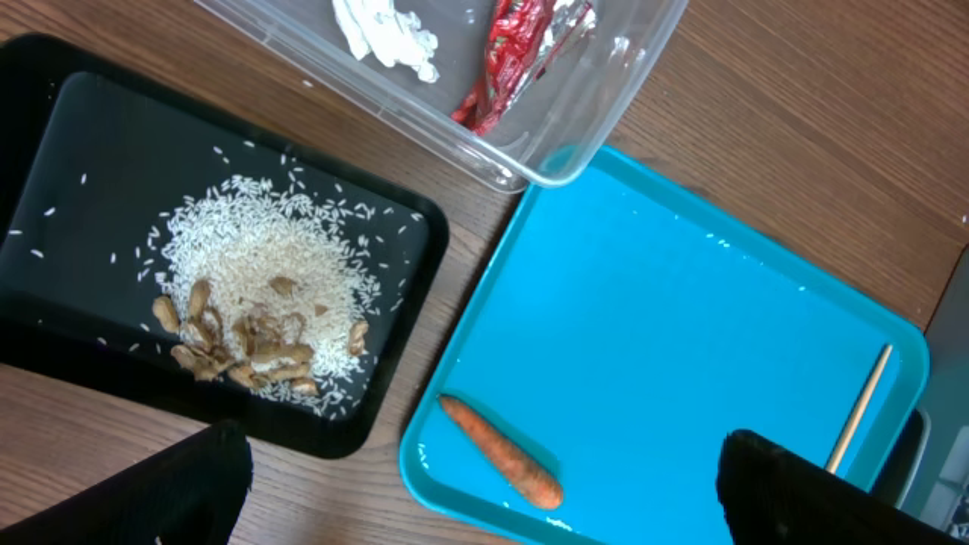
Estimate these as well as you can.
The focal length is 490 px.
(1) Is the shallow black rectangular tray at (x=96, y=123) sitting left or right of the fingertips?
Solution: left
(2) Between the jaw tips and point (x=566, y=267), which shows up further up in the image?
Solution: point (x=566, y=267)
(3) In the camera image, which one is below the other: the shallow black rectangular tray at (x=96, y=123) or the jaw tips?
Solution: the jaw tips
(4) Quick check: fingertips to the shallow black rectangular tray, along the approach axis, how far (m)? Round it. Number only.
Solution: 0.25
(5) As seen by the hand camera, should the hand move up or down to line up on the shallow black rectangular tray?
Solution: up
